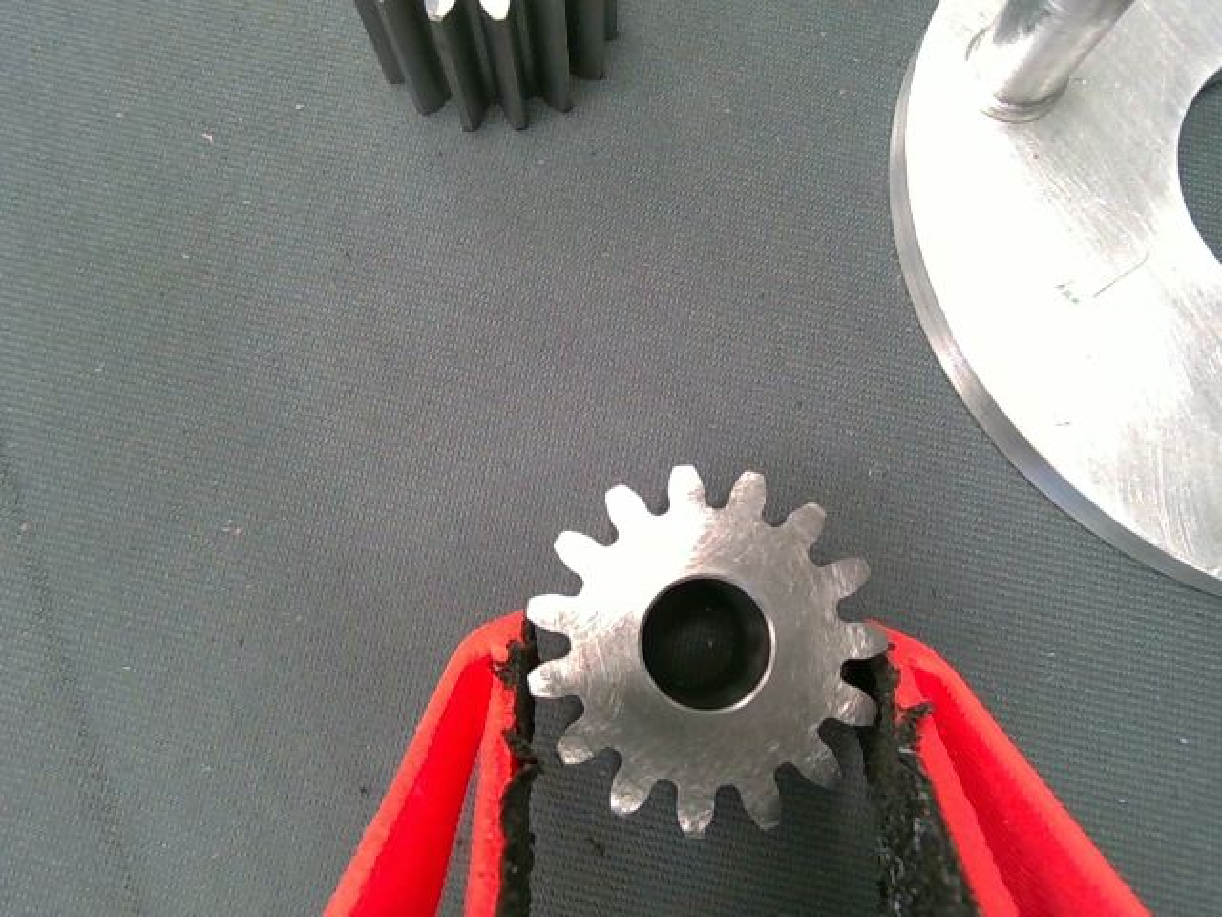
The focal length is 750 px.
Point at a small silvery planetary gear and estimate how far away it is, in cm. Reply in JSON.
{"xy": [711, 644], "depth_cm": 10.1}
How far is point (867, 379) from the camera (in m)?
0.119
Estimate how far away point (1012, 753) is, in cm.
7.1
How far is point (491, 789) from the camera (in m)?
0.073
